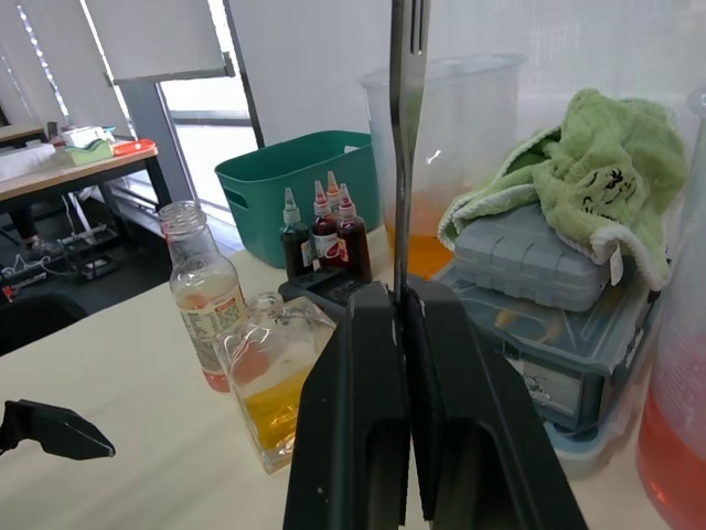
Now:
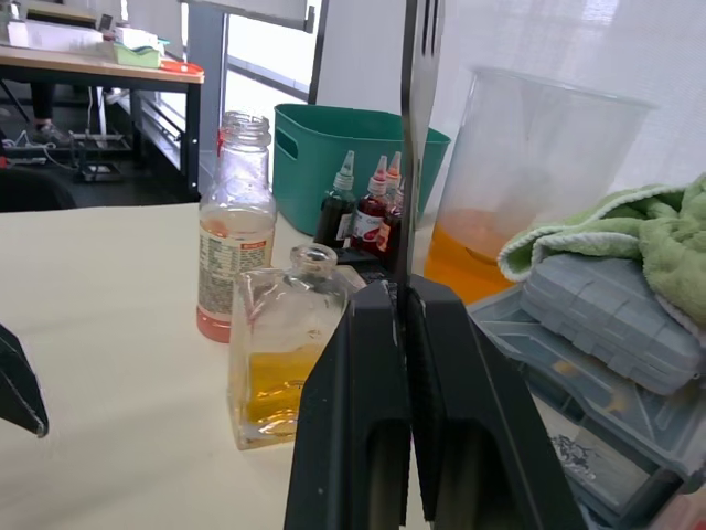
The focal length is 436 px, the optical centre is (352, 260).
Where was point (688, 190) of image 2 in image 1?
[562, 128]
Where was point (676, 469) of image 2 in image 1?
[596, 370]
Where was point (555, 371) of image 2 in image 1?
[489, 323]
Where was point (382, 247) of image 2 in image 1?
[345, 259]
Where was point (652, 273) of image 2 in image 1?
[547, 212]
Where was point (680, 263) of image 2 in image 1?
[559, 200]
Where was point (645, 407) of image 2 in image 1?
[572, 327]
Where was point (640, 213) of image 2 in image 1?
[540, 156]
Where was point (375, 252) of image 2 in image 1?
[342, 264]
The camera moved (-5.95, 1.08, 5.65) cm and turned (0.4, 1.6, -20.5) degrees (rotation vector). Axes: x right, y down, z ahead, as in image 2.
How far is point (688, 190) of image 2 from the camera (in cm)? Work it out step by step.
Same point in image 1: (562, 128)
Lens distortion: small
With the camera's turn undone = (562, 128) rotated by (-0.4, -1.6, 20.5) degrees = (579, 212)
Disparity in x = 579 - 688 = -109 px
Pixels from centre = 579 - 352 = 227 px
Depth = (focal length * move right - pixels from centre * move ahead) / disparity = (436 * (-5.95) - 227 * 5.65) / (-109) = (-2594.2 - 1282.55) / (-109) = -3876.75 / (-109) = 35.6 cm
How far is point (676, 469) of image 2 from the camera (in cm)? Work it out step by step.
Same point in image 1: (596, 370)
Lens distortion: small
With the camera's turn undone = (596, 370) rotated by (-0.4, -1.6, 20.5) degrees = (528, 447)
Disparity in x = 528 - 676 = -148 px
Pixels from centre = 528 - 352 = 176 px
Depth = (focal length * move right - pixels from centre * move ahead) / disparity = (436 * (-5.95) - 176 * 5.65) / (-148) = (-2594.2 - 994.4) / (-148) = -3588.6 / (-148) = 24.2 cm
